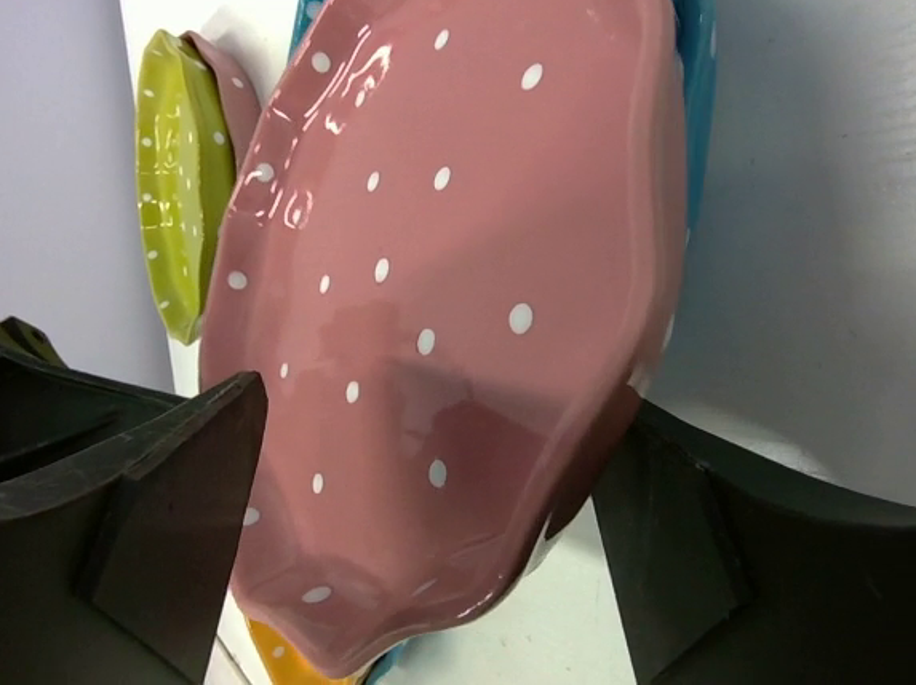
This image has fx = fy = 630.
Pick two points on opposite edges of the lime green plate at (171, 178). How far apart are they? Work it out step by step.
Real span ~ 18.5 cm
Opposite edges: (185, 42), (185, 342)
Apparent span = 342 - 42 = 300 px
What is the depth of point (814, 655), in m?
0.061
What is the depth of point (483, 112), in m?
0.157
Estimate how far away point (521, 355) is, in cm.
13.7
